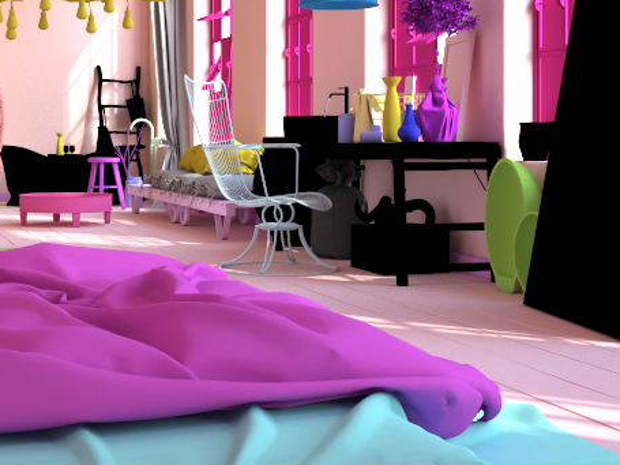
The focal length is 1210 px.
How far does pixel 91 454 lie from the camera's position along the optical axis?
2.39 metres

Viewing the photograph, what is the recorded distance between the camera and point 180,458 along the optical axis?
2430 mm

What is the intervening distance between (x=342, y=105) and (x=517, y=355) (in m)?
4.86

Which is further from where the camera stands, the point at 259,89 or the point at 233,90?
the point at 233,90

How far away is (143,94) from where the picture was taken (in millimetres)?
15677

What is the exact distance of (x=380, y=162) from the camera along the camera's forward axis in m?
8.80

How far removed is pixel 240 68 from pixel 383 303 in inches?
240

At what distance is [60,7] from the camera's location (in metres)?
15.2

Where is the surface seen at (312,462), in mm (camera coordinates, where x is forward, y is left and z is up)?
(2450, -3, -454)

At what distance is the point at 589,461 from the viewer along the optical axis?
3.14 metres

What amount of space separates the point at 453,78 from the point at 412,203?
0.85 metres

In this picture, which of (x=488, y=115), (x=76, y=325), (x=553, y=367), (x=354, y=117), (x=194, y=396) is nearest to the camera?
(x=194, y=396)

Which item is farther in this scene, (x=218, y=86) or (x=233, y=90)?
(x=218, y=86)

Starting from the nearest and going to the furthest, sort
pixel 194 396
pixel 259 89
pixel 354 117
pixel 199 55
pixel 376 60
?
pixel 194 396
pixel 354 117
pixel 376 60
pixel 259 89
pixel 199 55

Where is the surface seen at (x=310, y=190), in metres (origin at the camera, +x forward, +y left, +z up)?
(9.11, 0.00, 0.32)

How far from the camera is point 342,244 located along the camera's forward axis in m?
8.33

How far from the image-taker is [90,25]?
11.3m

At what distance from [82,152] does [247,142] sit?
4.37 metres

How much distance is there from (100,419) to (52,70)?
13264mm

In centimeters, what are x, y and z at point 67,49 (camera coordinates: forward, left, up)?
(1528, 313, 235)

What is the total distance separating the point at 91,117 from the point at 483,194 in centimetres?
902

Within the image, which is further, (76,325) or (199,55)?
(199,55)

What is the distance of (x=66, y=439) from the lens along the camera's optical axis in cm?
250
